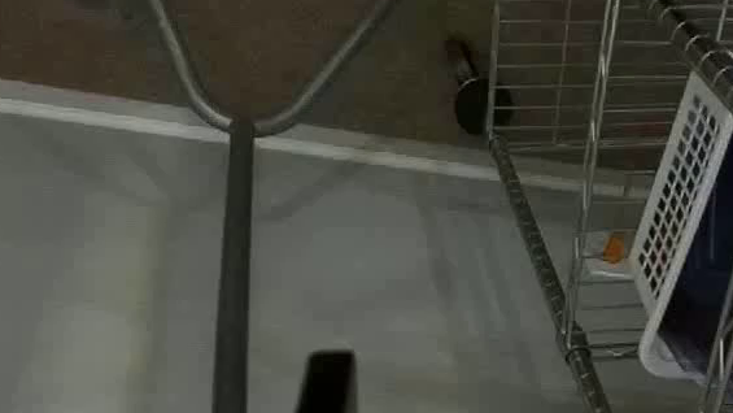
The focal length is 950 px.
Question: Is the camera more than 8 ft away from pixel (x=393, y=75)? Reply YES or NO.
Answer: NO

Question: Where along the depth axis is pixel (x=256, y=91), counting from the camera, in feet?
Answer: The depth is 4.6 ft.

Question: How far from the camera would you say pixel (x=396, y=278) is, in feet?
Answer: Estimated at 4.0 ft.

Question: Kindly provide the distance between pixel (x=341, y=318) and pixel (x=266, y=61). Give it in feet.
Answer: My estimate is 1.4 ft.

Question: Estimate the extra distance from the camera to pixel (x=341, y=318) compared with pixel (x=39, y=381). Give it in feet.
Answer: Around 0.5 ft deeper.

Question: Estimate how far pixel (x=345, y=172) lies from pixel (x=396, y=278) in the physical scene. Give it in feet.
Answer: The distance is about 0.8 ft.

